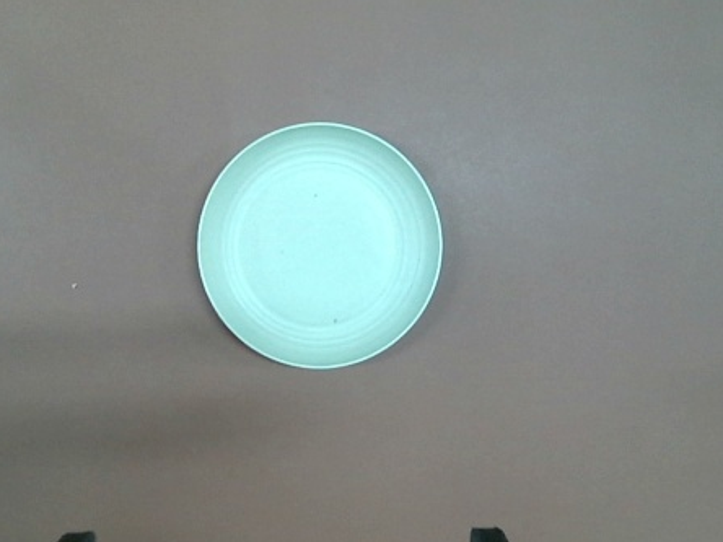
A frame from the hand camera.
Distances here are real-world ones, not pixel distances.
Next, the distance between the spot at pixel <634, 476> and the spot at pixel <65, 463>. 572 mm
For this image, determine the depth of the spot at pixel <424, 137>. 607 mm
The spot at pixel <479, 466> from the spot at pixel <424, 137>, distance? 327 mm
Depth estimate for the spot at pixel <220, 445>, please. 607 mm
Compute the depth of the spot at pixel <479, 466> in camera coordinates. 628 mm
